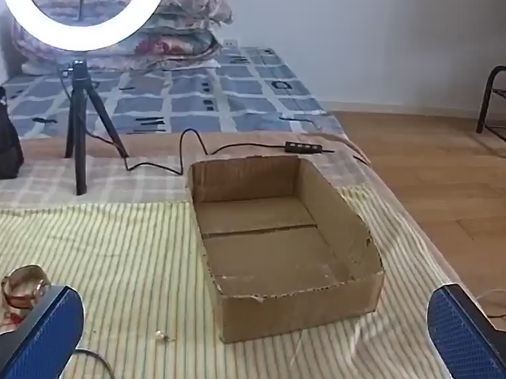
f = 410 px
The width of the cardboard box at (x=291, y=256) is 7.3 inches.
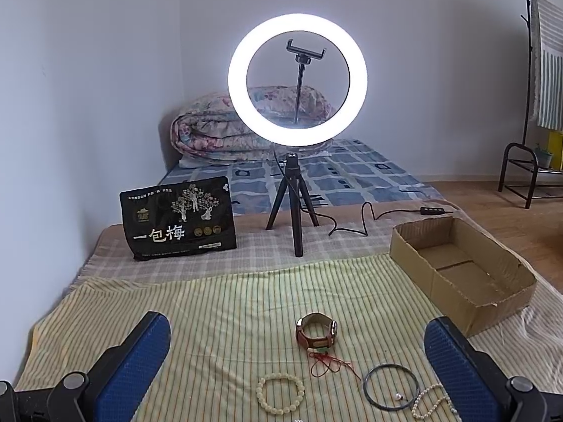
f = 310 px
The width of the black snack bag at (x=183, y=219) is 5.8 inches.
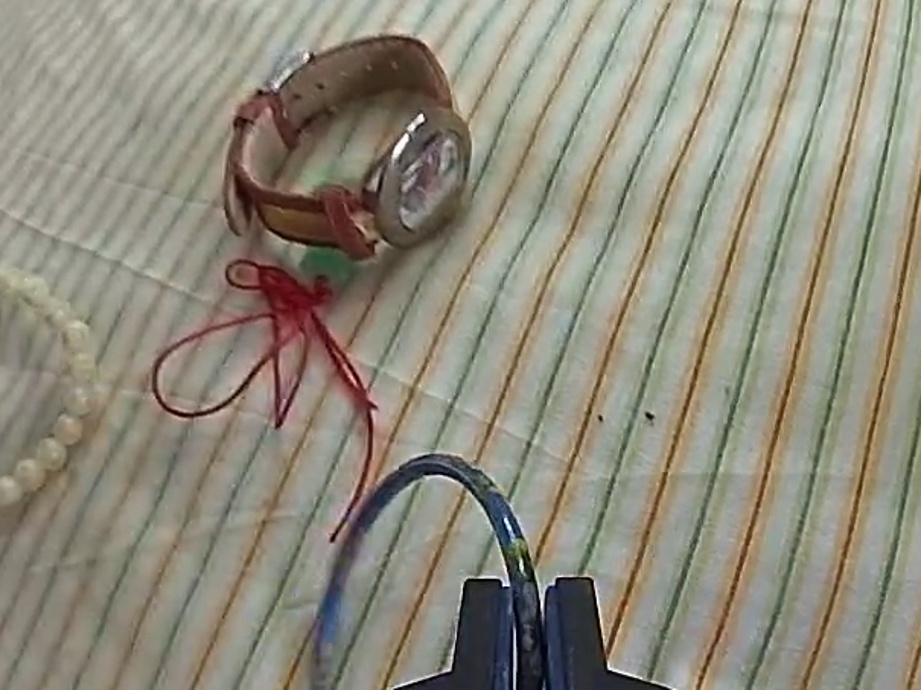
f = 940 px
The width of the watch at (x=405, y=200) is 2.2 inches.
